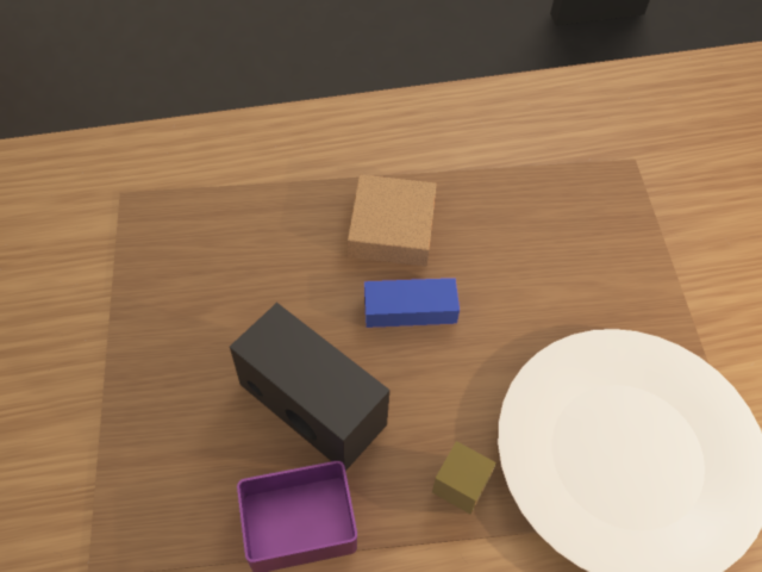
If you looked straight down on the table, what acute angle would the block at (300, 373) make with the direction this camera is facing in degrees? Approx. 52 degrees
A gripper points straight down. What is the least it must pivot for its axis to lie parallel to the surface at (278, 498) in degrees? Approx. 90 degrees
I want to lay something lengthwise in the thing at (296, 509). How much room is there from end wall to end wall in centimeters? Approx. 8.2 cm
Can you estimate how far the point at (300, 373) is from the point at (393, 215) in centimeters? Approx. 21.4 cm
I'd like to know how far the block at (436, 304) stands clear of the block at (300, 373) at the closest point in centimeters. Approx. 6.2 cm
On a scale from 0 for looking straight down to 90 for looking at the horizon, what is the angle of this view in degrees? Approx. 32 degrees
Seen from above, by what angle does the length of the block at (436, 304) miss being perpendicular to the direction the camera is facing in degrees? Approx. 4 degrees
